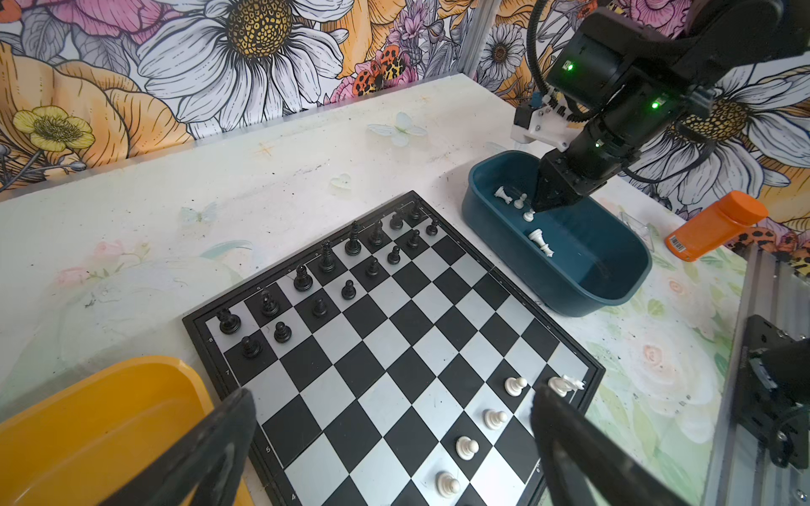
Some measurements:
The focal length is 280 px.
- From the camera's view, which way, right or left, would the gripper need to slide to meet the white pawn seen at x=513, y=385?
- Right.
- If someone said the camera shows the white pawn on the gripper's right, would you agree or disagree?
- Agree.
